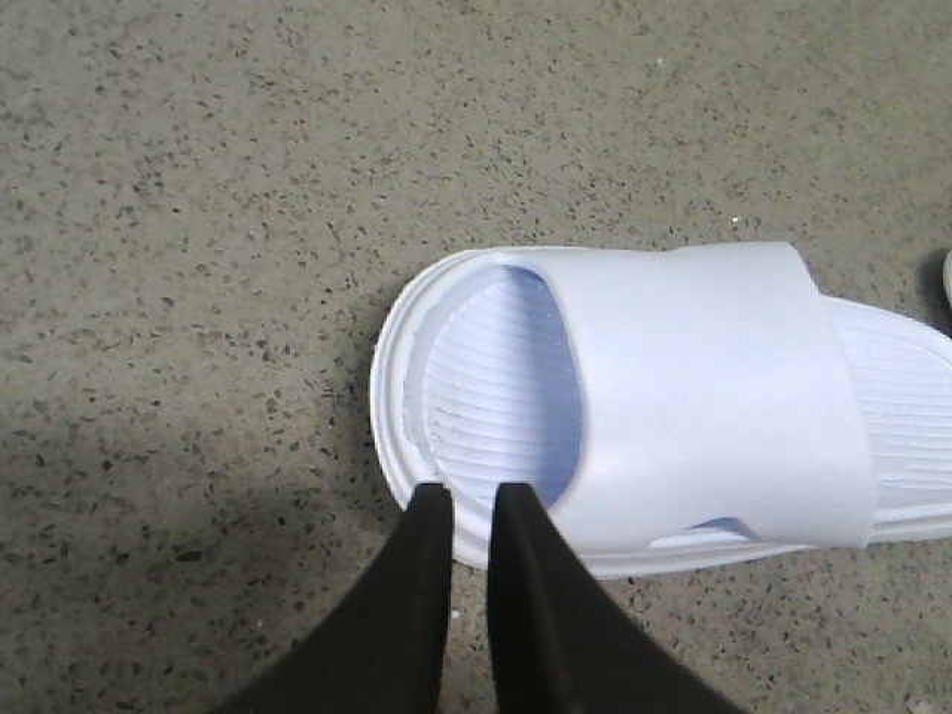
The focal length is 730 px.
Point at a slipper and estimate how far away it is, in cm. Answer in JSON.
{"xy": [699, 412], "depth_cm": 18.4}
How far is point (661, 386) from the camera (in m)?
0.185
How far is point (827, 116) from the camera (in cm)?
36.7
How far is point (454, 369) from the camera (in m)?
0.192
